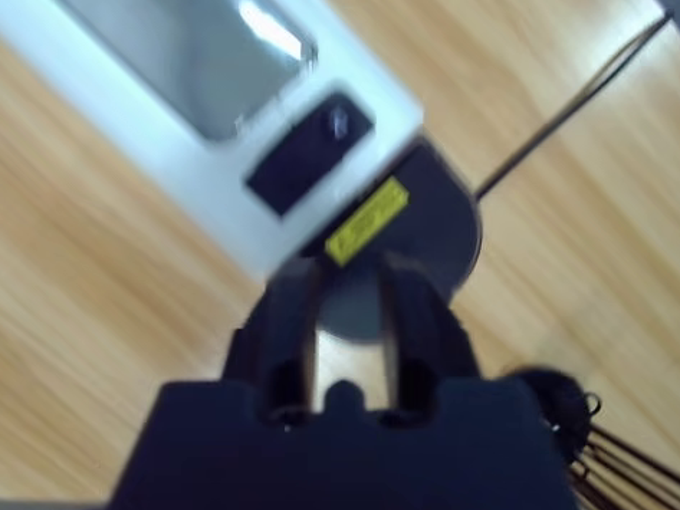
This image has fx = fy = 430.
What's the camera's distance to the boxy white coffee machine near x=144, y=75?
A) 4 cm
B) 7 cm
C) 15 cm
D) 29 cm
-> C) 15 cm
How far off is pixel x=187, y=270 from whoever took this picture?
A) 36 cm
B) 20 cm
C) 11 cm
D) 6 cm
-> A) 36 cm
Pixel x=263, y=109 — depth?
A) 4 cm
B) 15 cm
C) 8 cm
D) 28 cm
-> B) 15 cm
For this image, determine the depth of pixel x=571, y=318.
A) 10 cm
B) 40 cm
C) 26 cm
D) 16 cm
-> B) 40 cm
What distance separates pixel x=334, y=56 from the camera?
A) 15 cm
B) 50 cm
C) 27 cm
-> A) 15 cm
